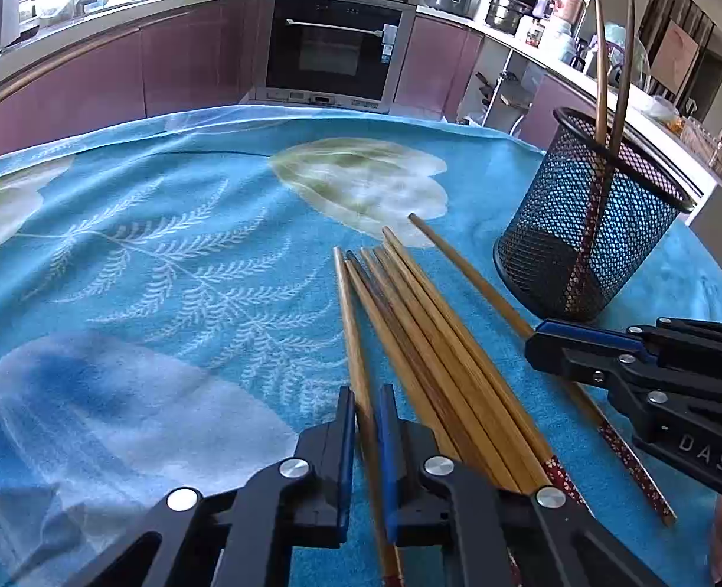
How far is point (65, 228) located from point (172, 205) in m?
0.07

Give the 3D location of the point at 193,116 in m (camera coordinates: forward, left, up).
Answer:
(0.248, 0.136, 0.145)

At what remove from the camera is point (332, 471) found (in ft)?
0.26

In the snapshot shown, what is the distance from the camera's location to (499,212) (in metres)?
0.24

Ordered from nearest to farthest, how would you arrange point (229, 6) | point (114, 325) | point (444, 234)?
point (114, 325), point (444, 234), point (229, 6)

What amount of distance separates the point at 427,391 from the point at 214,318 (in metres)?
0.09

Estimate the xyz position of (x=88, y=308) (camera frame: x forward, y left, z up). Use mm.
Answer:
(132, 125, -6)

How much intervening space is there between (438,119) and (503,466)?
2494 mm

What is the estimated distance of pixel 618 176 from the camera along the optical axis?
12.2cm

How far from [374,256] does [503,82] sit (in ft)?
5.52

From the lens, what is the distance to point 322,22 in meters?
1.72

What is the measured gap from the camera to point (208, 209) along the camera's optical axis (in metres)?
0.19

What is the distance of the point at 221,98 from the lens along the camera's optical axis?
1.53 m

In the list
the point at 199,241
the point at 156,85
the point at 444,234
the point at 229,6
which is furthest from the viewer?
the point at 229,6

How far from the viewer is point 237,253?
0.17 meters

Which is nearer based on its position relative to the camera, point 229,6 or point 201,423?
point 201,423

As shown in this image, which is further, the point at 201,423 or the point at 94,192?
the point at 94,192

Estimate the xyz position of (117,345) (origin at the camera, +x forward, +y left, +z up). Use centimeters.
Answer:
(12.6, 10.1, -2.1)

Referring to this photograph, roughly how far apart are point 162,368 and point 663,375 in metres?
0.19

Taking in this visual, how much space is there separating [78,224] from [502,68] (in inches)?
72.98

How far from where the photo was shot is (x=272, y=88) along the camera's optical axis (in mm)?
2045

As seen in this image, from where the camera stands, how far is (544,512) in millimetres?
59

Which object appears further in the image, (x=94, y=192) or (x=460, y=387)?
(x=94, y=192)
